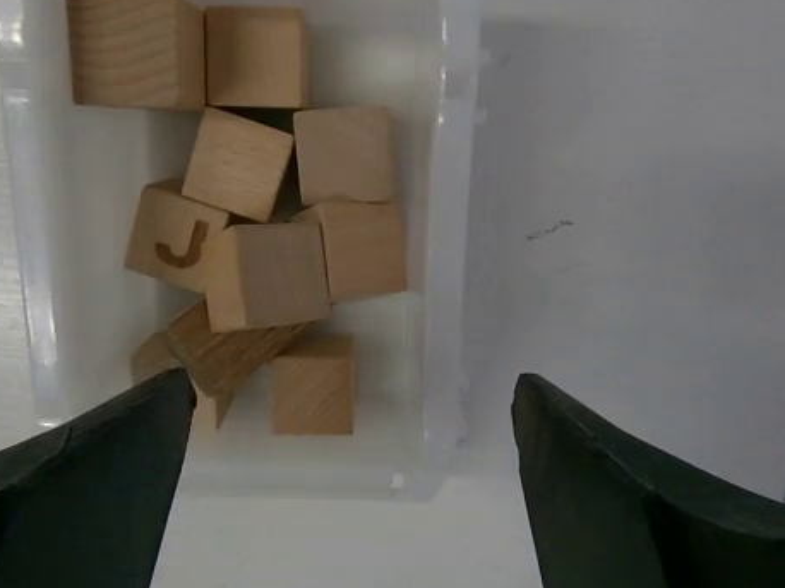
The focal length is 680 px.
> Sorting detections by x descending, would the cube at pixel (137, 40) come before or after an object sitting exactly at the image centre?
After
> On which side of the cube at pixel (137, 40), right or left as the camera sees it, should a brace go so it doesn't tip when the gripper pushes it sideways?
Left
